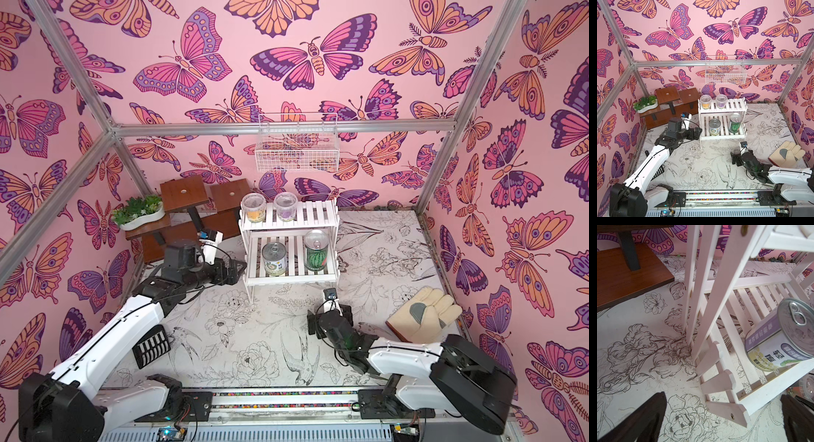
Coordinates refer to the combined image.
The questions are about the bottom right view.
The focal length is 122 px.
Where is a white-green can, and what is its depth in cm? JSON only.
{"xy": [786, 341], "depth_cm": 13.2}
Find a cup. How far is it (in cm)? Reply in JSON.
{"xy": [812, 388], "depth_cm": 30.1}
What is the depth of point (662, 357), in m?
0.276
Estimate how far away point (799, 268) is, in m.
0.306
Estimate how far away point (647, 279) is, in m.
0.325
